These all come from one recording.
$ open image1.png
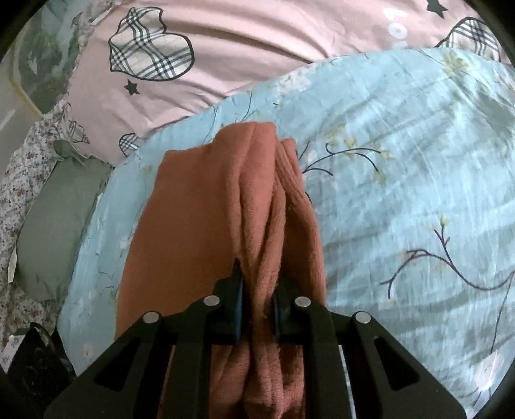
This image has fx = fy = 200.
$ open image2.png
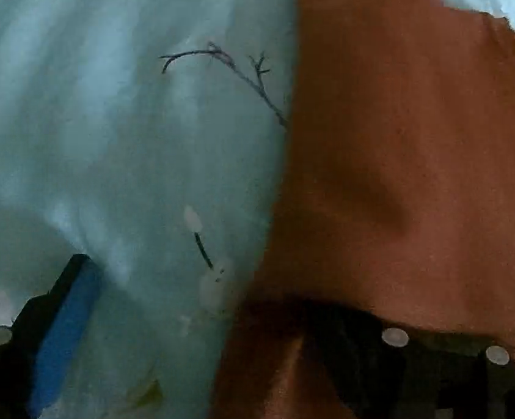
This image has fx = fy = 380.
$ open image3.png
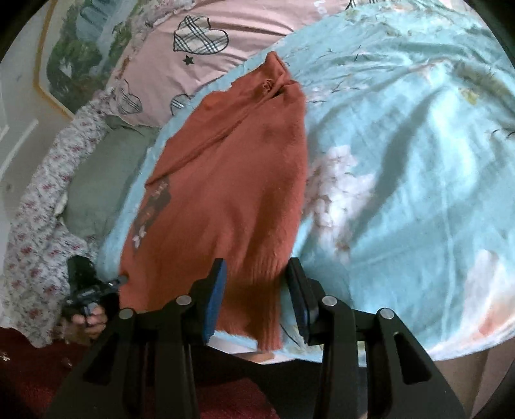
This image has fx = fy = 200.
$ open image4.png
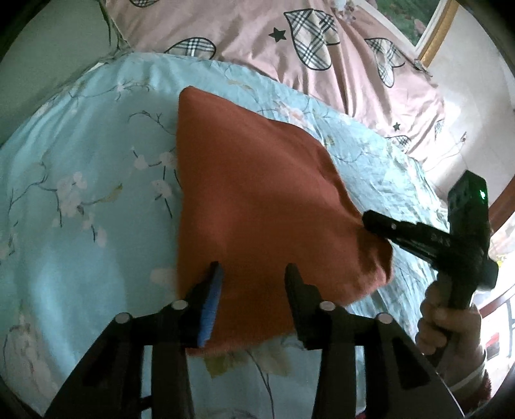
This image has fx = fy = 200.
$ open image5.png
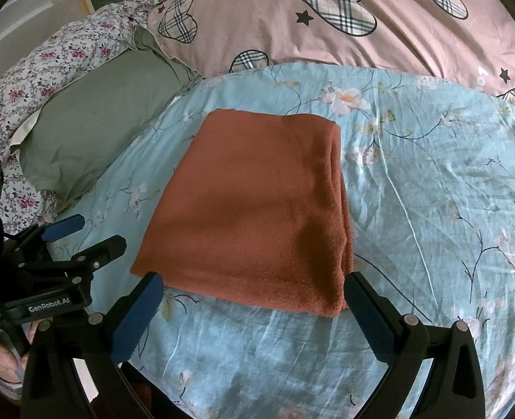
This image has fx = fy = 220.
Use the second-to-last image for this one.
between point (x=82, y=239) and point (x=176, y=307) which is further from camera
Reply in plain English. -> Point (x=82, y=239) lies farther out.
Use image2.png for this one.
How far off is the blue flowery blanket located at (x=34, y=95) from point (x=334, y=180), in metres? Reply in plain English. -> approx 0.128 m
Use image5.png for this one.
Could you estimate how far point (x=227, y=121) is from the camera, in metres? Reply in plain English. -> 0.349 m or so.
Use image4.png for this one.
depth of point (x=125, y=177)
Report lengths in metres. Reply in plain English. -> Roughly 0.175 m.
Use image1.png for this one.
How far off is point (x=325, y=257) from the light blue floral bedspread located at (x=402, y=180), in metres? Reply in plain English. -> Straight line: 0.079 m.
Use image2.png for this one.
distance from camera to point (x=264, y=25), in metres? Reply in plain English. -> That's 0.188 m.
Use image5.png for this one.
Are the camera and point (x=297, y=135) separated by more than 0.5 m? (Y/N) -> N
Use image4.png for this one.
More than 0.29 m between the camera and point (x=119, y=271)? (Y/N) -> N
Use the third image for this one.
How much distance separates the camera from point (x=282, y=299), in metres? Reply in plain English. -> Estimated at 0.109 m.
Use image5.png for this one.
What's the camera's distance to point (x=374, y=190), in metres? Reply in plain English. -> Close to 0.248 m.
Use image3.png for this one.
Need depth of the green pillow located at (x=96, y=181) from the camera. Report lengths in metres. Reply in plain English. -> 0.633 m from the camera.
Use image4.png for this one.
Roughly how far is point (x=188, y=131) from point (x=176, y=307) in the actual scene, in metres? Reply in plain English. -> roughly 0.176 m
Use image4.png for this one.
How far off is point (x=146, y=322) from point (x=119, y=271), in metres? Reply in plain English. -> Around 0.081 m.
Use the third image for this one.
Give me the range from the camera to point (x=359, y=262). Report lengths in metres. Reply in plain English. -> It's 0.089 m away.
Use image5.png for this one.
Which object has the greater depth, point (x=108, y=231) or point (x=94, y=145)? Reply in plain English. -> Point (x=94, y=145).
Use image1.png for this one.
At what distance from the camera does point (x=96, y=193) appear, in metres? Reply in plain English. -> Maybe 0.554 m.
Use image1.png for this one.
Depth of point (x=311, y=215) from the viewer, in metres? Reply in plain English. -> 0.118 m, roughly.
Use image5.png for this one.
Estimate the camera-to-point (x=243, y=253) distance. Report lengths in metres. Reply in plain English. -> I'd estimate 0.204 m.
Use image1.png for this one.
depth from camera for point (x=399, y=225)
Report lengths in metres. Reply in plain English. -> Around 0.103 m.
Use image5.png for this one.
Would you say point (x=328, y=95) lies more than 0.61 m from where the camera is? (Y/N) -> N
